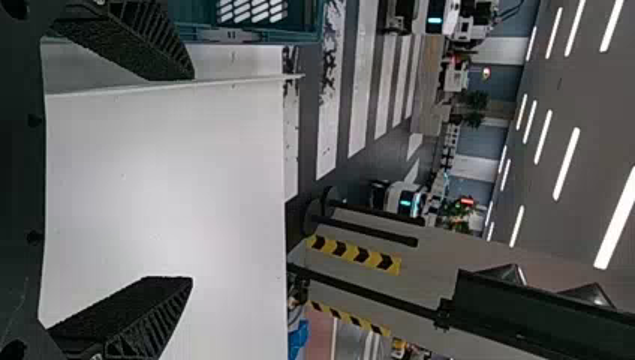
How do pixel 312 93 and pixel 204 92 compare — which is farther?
pixel 312 93

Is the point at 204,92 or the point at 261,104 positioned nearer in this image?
the point at 204,92

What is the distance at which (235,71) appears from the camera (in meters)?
0.488

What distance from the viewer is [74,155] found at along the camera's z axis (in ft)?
1.030

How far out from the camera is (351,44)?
285.6 cm

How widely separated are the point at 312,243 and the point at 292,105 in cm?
122.0

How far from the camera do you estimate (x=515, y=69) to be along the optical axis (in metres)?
12.894

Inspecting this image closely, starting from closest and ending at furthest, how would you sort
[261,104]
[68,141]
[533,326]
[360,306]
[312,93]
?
[68,141] < [261,104] < [533,326] < [312,93] < [360,306]

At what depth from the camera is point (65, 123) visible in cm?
30.2

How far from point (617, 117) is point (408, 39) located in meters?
2.797

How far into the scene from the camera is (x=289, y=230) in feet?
8.093

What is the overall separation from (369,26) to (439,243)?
2168 mm

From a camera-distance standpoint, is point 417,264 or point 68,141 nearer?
point 68,141

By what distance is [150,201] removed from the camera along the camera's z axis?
1.317ft

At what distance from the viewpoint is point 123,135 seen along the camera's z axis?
1.161ft

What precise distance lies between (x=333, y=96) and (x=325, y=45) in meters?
0.434

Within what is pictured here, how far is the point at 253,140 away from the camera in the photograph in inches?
22.35

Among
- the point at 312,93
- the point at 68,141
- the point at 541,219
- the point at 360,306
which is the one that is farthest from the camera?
the point at 541,219

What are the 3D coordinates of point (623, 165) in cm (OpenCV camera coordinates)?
(336.1, -14.0, 353.8)

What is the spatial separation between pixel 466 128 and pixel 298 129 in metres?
13.686

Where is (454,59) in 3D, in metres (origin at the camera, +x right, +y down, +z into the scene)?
(3.467, -3.023, 8.189)

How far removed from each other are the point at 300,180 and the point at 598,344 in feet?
6.078

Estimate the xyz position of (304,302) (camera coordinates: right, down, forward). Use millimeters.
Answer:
(-112, 1073, 2813)
